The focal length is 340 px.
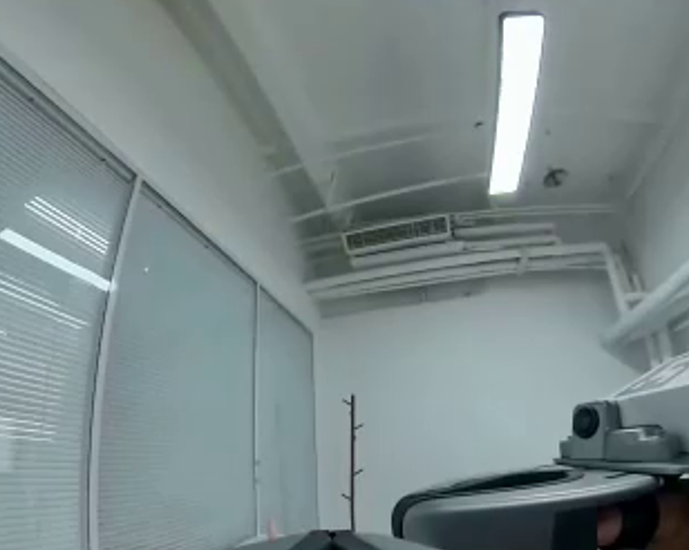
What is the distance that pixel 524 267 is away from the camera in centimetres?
301.5

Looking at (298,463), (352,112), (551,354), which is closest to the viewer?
(298,463)

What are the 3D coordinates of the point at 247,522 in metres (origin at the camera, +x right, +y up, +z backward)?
(-0.542, -1.335, -1.481)

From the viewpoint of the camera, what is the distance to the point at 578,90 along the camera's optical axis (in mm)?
2136

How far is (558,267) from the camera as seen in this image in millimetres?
2939

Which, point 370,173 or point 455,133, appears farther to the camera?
point 370,173

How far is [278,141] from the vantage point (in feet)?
9.112

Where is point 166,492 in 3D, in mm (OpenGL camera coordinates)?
(-725, -841, -1060)

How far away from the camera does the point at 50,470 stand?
0.674 metres

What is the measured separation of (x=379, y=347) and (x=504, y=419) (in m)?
1.321

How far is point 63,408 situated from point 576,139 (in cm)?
350.2

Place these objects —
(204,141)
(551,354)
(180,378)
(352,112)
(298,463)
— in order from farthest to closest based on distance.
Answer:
(551,354)
(352,112)
(298,463)
(204,141)
(180,378)

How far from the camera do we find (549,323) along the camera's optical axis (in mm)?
2975

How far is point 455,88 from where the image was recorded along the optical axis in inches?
93.37

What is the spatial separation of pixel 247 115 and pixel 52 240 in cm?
197.3

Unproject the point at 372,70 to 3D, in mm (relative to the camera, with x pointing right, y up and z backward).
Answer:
(195, 1417, -2289)

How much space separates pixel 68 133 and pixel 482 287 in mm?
3331

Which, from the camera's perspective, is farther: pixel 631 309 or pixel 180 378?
pixel 631 309

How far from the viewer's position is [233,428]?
164.6 centimetres

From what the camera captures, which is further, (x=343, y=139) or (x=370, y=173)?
(x=370, y=173)

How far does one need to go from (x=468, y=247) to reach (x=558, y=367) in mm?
1372

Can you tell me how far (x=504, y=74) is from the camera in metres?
1.597

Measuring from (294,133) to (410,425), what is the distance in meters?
2.565
